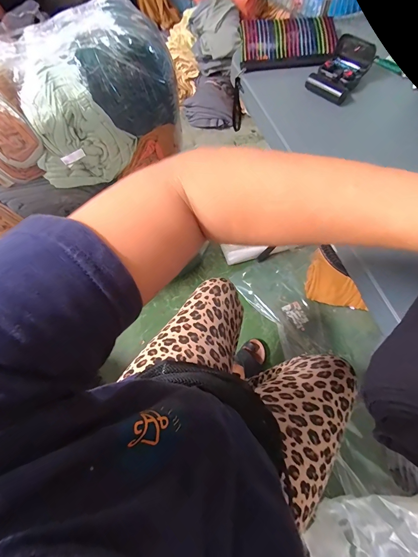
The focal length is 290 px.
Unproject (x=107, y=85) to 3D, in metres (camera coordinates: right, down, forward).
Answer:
(-0.189, -0.361, 0.538)

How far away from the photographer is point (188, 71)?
5.104ft

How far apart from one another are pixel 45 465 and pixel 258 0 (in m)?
2.036

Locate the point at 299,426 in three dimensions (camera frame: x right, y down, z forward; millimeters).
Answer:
(155, 255, 496)

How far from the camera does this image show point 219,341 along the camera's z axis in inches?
23.82

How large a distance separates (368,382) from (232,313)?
1.315 ft

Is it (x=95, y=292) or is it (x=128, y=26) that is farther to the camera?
(x=128, y=26)

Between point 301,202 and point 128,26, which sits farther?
point 128,26

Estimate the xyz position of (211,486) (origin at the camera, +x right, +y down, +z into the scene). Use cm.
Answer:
(0.2, 15.3, 21.2)

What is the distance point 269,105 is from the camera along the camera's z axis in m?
0.597

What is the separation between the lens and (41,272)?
0.154 meters

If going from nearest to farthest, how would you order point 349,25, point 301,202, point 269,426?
point 301,202 → point 269,426 → point 349,25

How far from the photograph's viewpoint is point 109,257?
17.0 cm

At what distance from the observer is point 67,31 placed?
0.537 metres

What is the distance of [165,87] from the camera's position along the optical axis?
593 millimetres

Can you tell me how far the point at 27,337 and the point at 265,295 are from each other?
3.453 ft

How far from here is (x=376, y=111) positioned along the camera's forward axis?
53.9 centimetres

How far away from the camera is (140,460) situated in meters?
0.184

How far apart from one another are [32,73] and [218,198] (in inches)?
21.46

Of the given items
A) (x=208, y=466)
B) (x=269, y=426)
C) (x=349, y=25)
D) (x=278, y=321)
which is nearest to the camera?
(x=208, y=466)

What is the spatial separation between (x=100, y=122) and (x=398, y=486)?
1.176m

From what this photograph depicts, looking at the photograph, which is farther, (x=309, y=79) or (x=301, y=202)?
(x=309, y=79)

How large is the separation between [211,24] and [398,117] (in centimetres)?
130.8
